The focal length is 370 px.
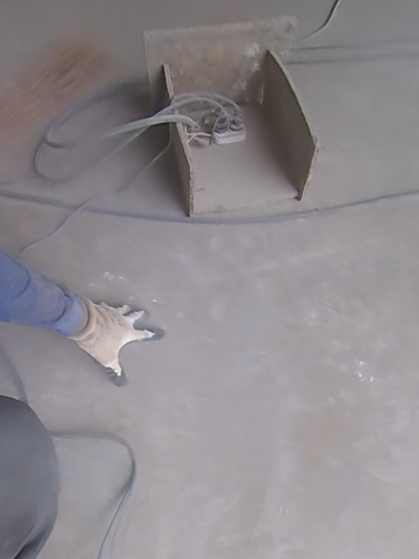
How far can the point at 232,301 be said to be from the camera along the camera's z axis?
27.87 inches

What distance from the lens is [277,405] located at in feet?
1.933

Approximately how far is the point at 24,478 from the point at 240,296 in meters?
0.510

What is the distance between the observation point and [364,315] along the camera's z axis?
0.682 metres

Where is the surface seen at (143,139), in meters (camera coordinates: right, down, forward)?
(-0.144, -0.301, 0.812)

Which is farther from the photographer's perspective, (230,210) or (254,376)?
(230,210)

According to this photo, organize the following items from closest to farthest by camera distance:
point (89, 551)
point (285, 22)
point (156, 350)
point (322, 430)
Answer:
point (89, 551)
point (322, 430)
point (156, 350)
point (285, 22)

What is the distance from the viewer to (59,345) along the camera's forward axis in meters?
0.658

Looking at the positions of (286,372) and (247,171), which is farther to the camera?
(247,171)

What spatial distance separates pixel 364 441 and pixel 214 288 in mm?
366

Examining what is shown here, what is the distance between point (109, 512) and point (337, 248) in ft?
2.012

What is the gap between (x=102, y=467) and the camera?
539 mm

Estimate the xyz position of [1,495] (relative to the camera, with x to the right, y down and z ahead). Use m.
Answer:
(-0.140, 0.145, 0.238)

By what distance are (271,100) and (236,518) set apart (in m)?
0.870

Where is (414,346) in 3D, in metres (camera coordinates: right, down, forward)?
(0.357, 0.119, 0.640)

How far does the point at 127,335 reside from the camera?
58.5 cm

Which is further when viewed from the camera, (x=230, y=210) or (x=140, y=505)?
(x=230, y=210)

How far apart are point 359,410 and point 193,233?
0.465 metres

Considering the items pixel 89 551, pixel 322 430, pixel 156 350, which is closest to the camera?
pixel 89 551

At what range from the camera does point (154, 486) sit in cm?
52.4

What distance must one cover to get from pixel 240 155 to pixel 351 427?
653 mm

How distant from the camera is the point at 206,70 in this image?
92.3 centimetres

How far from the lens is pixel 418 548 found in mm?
476
